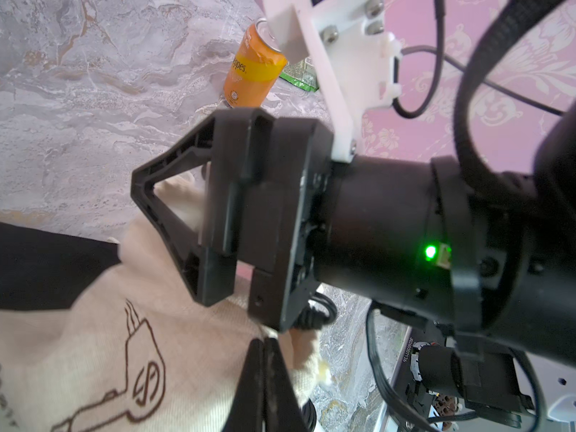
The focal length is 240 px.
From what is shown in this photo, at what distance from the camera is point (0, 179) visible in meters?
0.202

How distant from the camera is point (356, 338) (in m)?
0.385

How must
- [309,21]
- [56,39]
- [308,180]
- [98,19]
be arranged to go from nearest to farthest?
[308,180] < [309,21] < [56,39] < [98,19]

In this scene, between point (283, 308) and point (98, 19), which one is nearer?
point (283, 308)

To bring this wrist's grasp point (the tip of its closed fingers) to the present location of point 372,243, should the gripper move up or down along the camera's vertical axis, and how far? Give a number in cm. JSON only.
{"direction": "up", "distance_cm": 4.0}

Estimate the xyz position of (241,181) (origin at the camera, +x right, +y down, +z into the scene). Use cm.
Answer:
(-1.6, -1.0, 7.7)

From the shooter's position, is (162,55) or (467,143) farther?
(162,55)

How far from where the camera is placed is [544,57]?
0.405m

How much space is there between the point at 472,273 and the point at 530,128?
0.547 metres

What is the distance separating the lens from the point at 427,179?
0.299 ft

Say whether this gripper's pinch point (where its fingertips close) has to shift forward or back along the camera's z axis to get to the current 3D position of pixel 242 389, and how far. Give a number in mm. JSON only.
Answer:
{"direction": "back", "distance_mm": 27}

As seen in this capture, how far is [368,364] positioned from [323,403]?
0.320 ft

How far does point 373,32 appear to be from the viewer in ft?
0.361

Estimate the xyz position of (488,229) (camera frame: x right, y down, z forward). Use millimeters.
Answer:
(61, 4, 82)

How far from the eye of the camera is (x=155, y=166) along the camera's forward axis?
113mm

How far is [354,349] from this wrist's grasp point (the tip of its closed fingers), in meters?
0.330

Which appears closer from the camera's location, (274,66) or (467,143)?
(467,143)

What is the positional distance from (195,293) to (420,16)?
0.573 m

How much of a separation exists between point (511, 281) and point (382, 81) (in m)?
0.084

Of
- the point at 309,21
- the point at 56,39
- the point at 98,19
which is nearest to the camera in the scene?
the point at 309,21

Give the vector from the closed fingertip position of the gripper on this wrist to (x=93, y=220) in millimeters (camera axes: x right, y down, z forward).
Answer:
(-195, -45, 140)

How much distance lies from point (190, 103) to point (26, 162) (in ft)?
0.666

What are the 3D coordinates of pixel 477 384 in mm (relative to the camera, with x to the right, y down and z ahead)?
(238, 201, 338)

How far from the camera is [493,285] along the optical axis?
80mm

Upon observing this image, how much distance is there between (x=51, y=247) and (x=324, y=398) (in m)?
0.350

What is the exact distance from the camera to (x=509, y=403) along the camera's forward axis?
30.9 cm

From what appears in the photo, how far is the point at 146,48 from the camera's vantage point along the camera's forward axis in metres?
0.331
